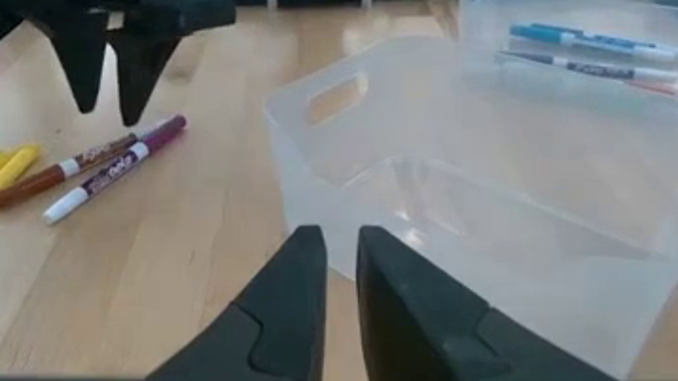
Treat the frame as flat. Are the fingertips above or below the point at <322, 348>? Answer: above
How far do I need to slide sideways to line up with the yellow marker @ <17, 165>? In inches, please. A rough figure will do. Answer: left 8 inches
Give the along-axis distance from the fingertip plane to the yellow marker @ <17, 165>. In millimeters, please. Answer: ~295 millimeters
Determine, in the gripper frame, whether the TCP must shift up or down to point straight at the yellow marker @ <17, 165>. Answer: down
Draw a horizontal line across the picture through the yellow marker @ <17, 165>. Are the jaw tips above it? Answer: no
